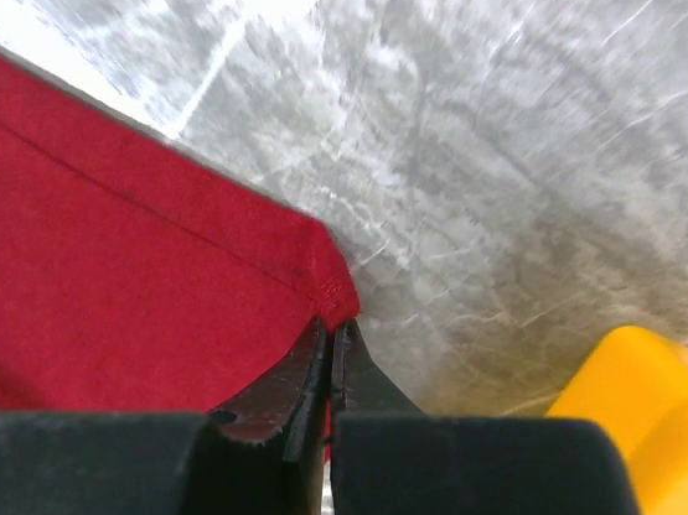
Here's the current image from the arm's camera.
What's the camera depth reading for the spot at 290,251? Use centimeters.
About 14.4 centimeters.
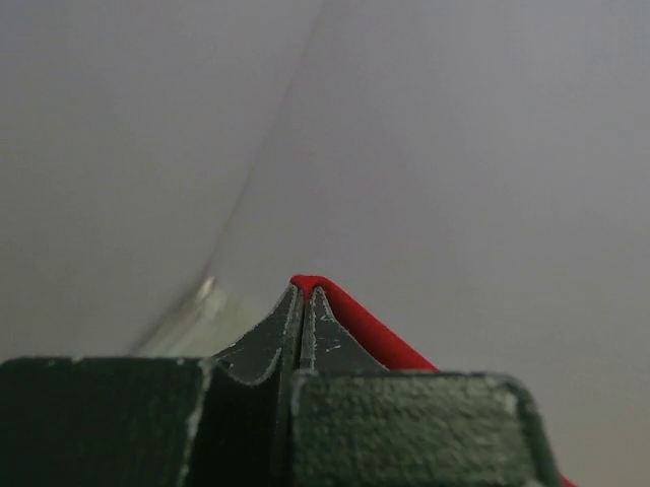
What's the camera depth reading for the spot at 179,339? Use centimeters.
About 61.5 centimeters.
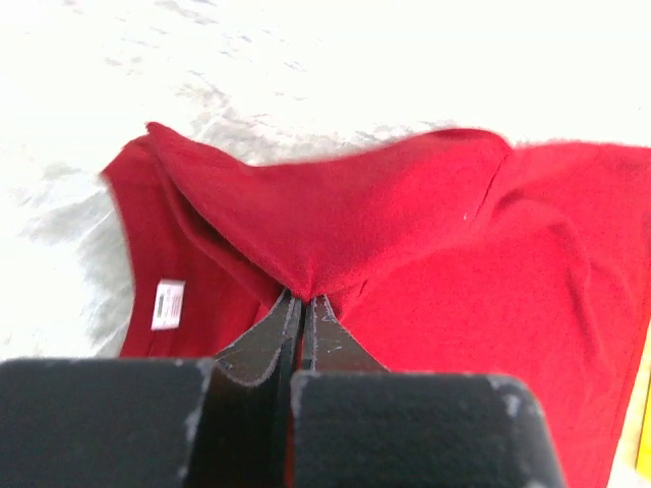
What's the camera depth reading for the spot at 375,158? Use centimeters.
About 28.6 centimeters.
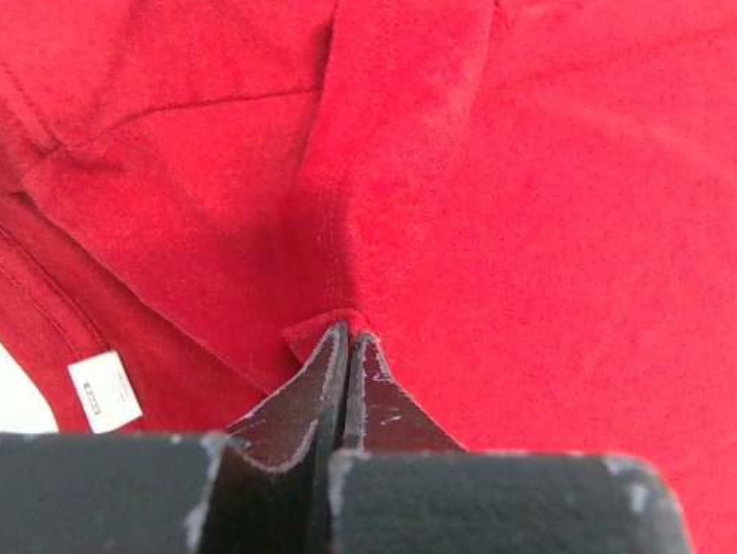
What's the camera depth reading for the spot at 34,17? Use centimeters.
About 19.2 centimeters.
